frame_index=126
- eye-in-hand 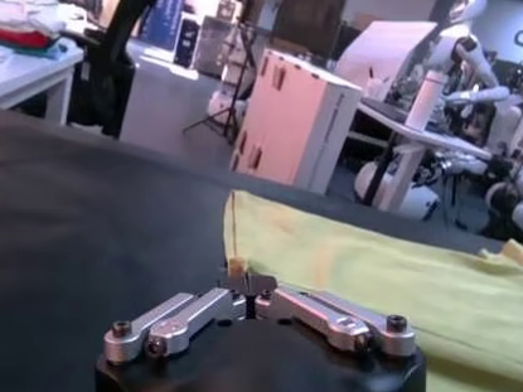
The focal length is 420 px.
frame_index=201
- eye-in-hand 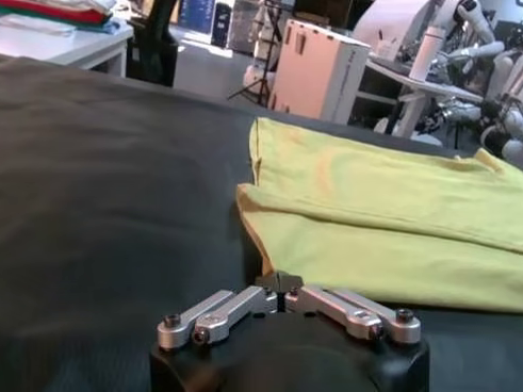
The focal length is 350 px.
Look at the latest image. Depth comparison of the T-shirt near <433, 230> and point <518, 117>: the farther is point <518, 117>.
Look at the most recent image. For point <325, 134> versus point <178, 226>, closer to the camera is point <178, 226>.
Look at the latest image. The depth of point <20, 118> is 0.35 meters.
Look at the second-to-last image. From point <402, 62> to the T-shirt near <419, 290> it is 2.10 meters.
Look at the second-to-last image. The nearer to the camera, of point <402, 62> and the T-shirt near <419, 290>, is the T-shirt near <419, 290>.
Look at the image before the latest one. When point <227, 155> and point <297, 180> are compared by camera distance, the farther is point <227, 155>.
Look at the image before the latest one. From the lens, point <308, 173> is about 1.22 meters away.
